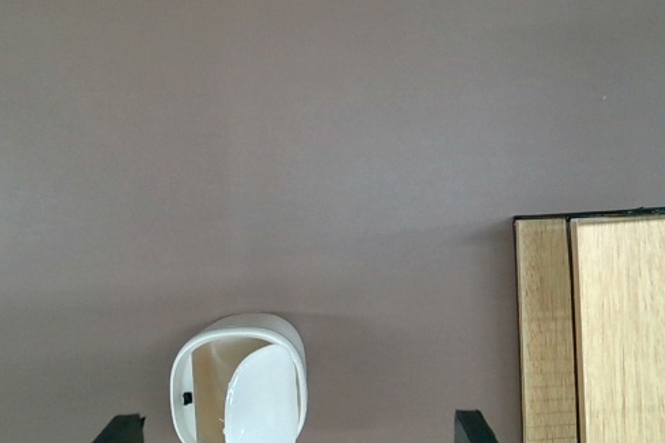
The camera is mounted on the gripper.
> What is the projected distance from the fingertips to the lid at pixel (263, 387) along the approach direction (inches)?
12.9
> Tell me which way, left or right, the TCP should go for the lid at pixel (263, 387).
left
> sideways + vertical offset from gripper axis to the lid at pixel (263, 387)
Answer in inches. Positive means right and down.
(-2.4, 5.5)
